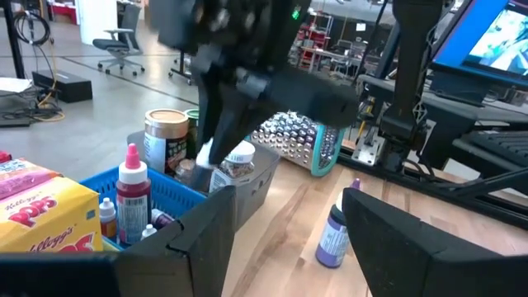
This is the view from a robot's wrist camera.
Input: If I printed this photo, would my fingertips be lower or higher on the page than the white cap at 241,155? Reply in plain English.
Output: In the photo, the fingertips appear lower than the white cap at 241,155.
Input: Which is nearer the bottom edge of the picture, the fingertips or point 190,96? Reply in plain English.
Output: The fingertips are nearer the bottom of the picture than point 190,96.
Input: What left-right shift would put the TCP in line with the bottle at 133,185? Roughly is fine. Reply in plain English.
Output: To line the gripper up with the bottle at 133,185, it needs to move 6 in left.
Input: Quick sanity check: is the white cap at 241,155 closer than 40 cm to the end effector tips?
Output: Yes.
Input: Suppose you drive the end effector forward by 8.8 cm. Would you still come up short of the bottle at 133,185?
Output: Yes.
